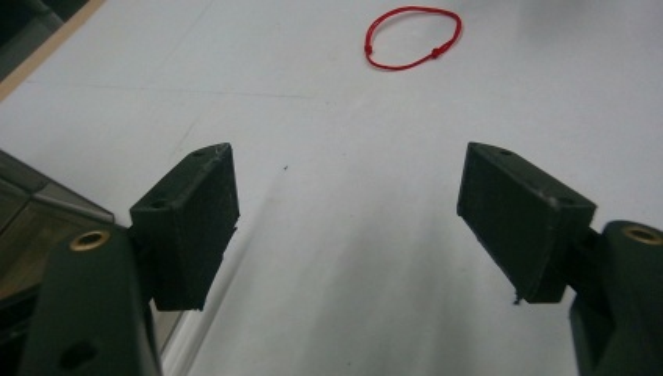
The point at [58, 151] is 0 cm above the work surface.
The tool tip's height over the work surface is 4 cm.
